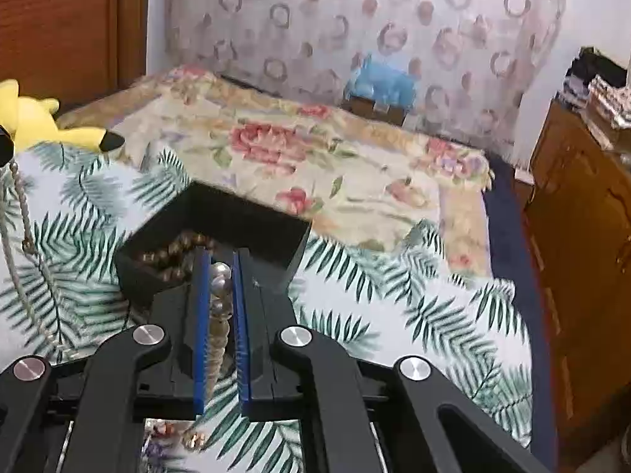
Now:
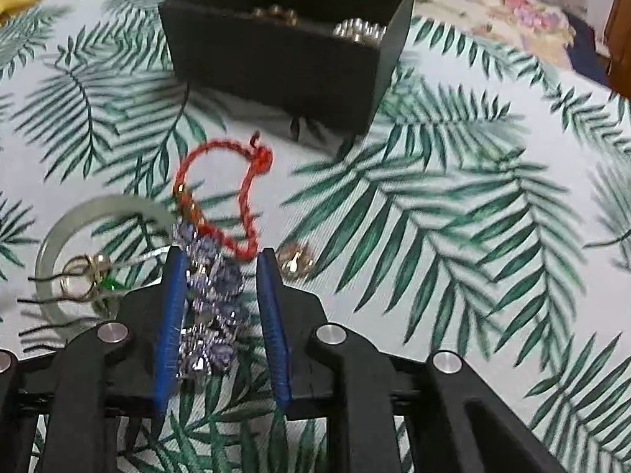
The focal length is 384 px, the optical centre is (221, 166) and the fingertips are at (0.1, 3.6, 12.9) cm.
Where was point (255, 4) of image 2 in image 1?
[182, 228]
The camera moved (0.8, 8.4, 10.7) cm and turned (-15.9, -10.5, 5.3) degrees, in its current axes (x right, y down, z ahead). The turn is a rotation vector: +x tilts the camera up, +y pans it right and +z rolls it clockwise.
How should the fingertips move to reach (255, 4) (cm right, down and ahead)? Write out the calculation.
In image 1: (182, 228)
Lens distortion: too large to triangulate
Estimated depth ≈ 28.8 cm
Right of the camera ≈ 2.8 cm
Down from the camera ≈ -13.0 cm
Offset = (right, down, depth) − fingertips = (2.8, -13.0, 28.8) − (0.1, 3.6, 12.9) = (2.7, -16.6, 15.9) cm
Between the fingers? no
